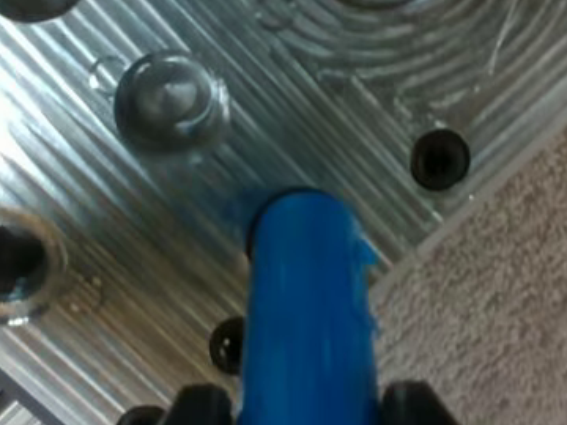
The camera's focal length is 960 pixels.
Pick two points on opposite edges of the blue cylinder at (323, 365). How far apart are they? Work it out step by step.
Actual size ≈ 1.5 cm
Edges: (243, 365), (374, 365)
Size in pixels = 374 - 243 = 131 px
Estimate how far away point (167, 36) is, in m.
0.15
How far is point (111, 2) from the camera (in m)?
0.15
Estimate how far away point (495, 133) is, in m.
0.16
